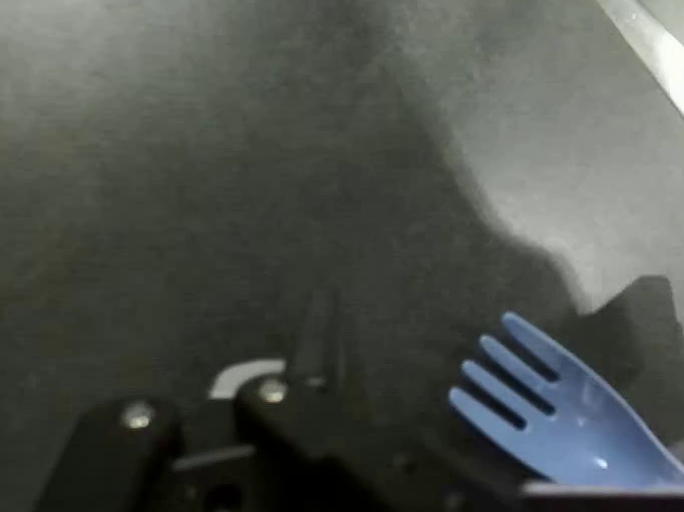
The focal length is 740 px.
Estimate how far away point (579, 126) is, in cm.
18.1
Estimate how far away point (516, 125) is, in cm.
17.8
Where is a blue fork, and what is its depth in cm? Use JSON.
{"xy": [590, 444], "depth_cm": 17.5}
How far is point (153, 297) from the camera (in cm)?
16.2
